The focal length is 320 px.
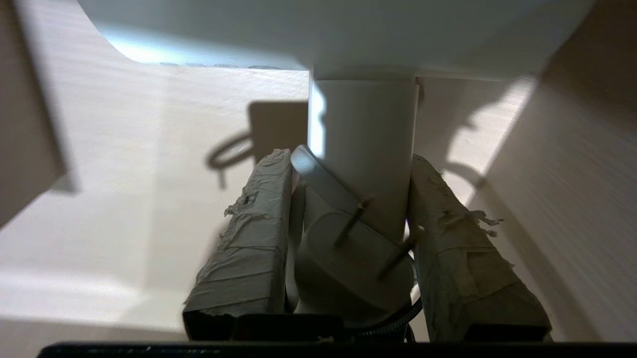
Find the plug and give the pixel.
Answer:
(349, 253)

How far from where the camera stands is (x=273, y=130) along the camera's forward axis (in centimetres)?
40.9

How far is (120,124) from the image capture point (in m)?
0.349

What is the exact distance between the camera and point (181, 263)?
485mm
